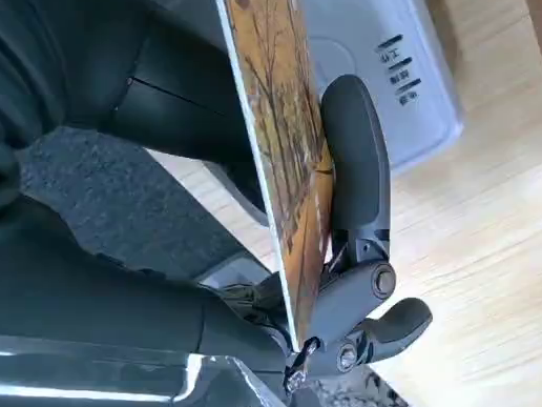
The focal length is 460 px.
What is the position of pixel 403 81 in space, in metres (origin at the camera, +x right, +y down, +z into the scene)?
(0.043, -0.039, 0.142)

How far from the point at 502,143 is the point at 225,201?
0.123 m

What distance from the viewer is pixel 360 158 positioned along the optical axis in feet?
0.393

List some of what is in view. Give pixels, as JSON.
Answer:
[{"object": "card", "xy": [280, 123]}]

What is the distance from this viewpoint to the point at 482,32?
0.156 metres

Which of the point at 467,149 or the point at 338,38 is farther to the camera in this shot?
the point at 467,149

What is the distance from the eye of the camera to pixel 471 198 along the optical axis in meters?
0.206

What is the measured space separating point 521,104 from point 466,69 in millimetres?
32

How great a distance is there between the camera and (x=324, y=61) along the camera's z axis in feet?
0.448

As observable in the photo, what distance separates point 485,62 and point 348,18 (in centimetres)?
6.9

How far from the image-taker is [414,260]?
0.231m

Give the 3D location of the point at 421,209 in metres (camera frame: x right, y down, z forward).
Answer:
(0.072, 0.003, 0.208)

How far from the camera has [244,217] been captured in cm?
20.5

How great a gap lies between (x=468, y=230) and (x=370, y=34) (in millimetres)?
130

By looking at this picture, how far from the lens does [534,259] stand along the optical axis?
239mm

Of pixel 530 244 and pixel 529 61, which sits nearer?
pixel 529 61

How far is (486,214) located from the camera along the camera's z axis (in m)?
0.213

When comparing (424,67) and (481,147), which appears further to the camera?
(481,147)
